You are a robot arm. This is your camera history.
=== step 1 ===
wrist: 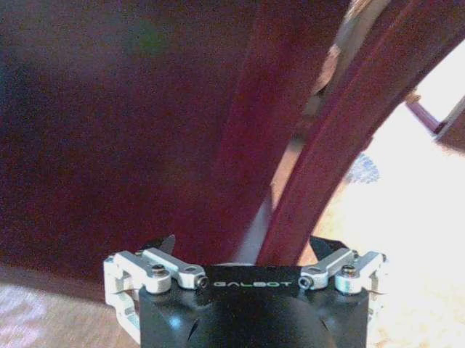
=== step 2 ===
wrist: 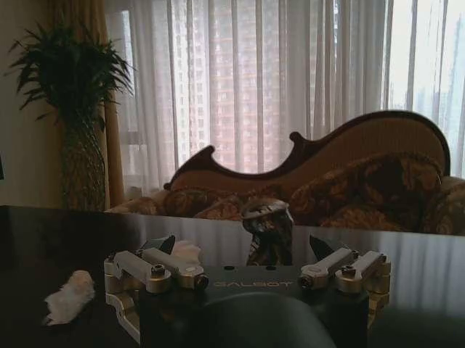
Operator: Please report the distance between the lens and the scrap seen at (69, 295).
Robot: 0.289m.
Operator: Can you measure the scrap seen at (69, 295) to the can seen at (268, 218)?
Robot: 0.219m.
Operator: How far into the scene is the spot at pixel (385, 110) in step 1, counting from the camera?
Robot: 0.332m.
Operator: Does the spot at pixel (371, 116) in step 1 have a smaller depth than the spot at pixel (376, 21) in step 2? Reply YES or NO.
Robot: YES.
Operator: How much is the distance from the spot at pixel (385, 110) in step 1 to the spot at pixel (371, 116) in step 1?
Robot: 0.017m.
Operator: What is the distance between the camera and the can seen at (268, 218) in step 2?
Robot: 0.295m.
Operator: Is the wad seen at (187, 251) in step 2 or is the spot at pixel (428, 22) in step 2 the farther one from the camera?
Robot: The spot at pixel (428, 22) in step 2.
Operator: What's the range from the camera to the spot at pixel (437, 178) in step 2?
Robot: 1.274m.
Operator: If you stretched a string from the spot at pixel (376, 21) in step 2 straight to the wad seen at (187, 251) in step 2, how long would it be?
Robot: 2.334m.
